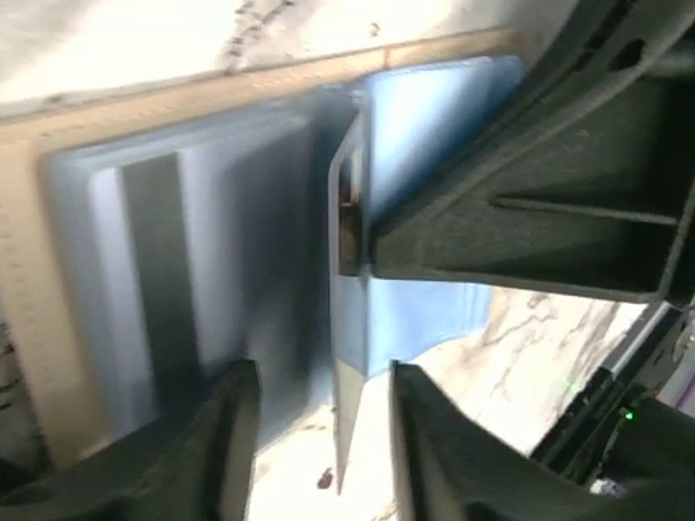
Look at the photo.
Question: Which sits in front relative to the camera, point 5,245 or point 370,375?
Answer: Point 5,245.

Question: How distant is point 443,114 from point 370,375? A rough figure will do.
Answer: 3 inches.

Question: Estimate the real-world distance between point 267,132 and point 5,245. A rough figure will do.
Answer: 2 inches.

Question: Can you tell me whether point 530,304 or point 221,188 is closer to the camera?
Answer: Point 221,188.

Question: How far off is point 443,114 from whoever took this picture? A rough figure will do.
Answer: 7 inches.

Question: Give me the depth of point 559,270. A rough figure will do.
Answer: 7 inches.

